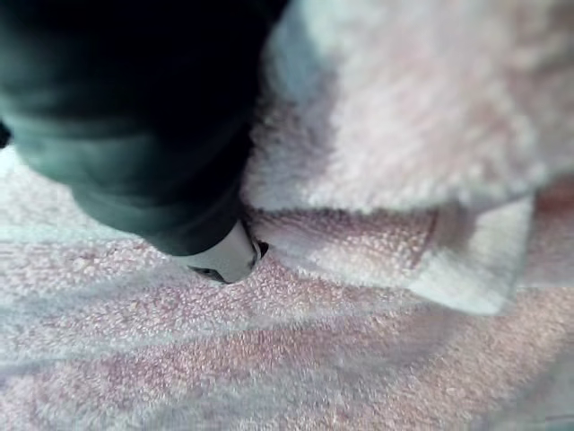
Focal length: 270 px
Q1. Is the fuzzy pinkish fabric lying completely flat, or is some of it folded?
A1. Some of it is folded over, with a raised layer on the right.

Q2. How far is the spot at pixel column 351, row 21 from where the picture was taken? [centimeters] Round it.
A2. 5 centimeters

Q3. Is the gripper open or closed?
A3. It's hard to tell from this view.

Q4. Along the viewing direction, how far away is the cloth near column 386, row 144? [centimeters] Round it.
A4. 7 centimeters

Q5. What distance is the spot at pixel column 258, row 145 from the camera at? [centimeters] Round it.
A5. 7 centimeters

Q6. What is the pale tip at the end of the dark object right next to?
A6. It is right next to a fold of the fuzzy pinkish fabric.

